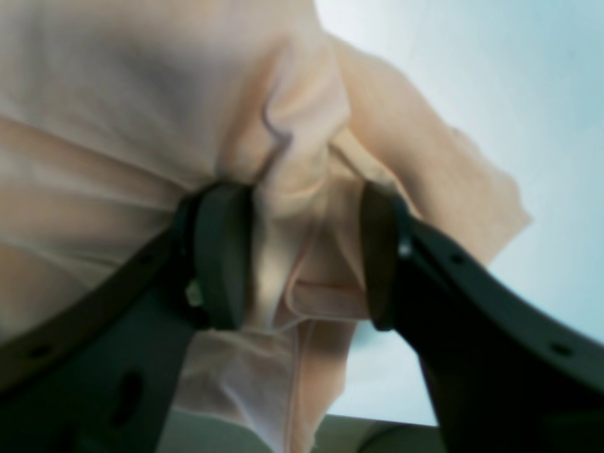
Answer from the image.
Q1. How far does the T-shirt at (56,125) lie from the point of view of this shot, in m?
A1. The T-shirt at (56,125) sits about 0.098 m away.

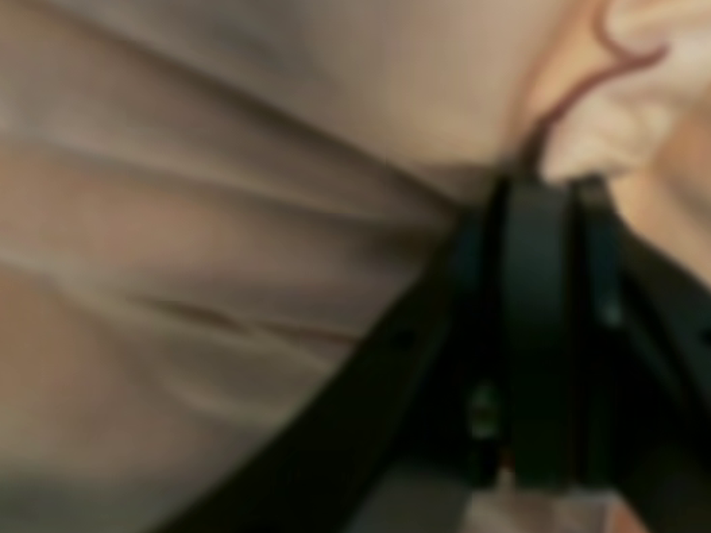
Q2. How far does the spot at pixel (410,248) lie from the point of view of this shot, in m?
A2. The spot at pixel (410,248) sits about 0.128 m away.

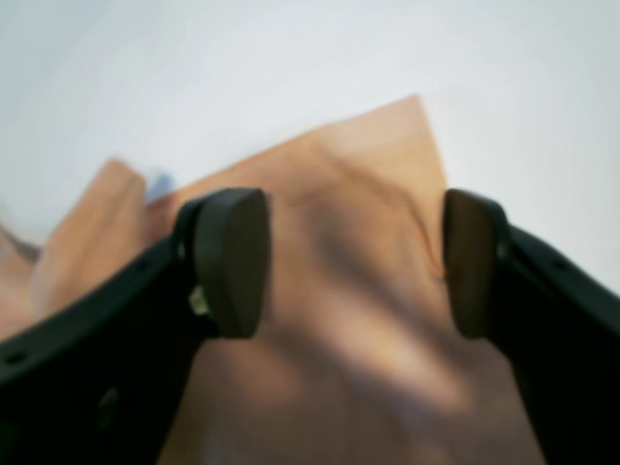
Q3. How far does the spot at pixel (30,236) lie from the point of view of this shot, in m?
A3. The spot at pixel (30,236) sits about 0.147 m away.

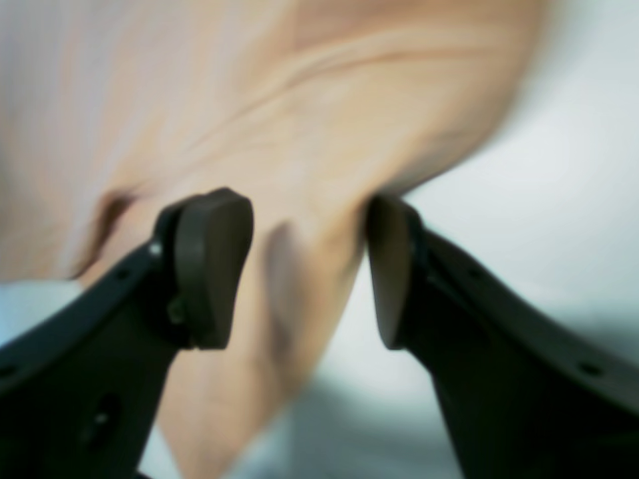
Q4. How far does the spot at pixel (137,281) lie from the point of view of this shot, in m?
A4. The spot at pixel (137,281) sits about 0.075 m away.

